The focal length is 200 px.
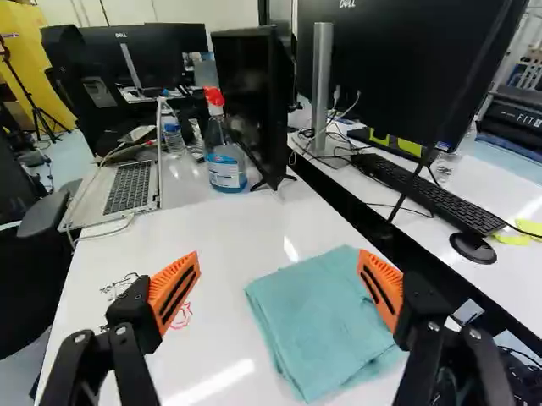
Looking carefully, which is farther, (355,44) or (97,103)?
(97,103)

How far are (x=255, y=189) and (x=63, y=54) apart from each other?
118.9cm

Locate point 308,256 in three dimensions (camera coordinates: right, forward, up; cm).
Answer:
(6.3, 42.9, -9.8)

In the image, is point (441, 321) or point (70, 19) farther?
point (70, 19)

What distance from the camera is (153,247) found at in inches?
17.35

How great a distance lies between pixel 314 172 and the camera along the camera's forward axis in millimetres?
710

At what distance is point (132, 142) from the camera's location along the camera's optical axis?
29.08 inches

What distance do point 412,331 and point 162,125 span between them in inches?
33.41

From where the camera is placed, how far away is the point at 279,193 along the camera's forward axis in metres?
0.605

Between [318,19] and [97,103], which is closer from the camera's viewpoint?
[318,19]

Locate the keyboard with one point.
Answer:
[423,194]

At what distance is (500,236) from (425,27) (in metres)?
0.505

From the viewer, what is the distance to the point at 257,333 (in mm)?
314

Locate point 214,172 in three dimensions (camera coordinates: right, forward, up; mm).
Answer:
(-180, 567, 106)

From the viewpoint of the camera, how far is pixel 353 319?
0.316m

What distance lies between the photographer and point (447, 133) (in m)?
0.475

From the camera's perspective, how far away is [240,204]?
0.562 metres

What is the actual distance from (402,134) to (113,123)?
1516 mm
